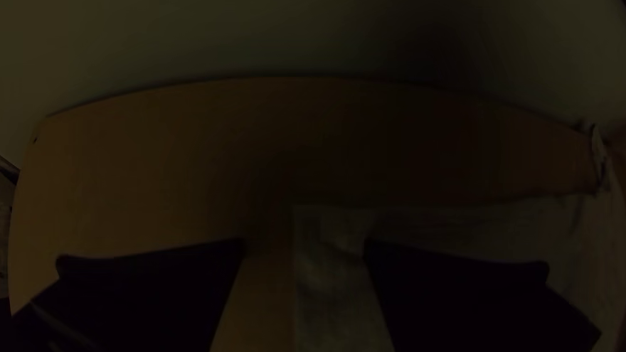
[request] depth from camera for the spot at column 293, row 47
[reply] 155 mm
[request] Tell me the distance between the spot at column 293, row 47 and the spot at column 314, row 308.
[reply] 163 mm
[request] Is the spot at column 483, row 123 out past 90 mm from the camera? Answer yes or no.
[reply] Yes
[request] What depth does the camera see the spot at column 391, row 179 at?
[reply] 138 mm
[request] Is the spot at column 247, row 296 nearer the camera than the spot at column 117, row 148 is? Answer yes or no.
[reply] Yes
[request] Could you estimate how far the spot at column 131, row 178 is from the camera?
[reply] 127 mm
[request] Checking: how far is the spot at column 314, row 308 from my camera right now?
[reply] 109 mm
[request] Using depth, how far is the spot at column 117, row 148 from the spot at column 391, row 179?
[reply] 186 mm
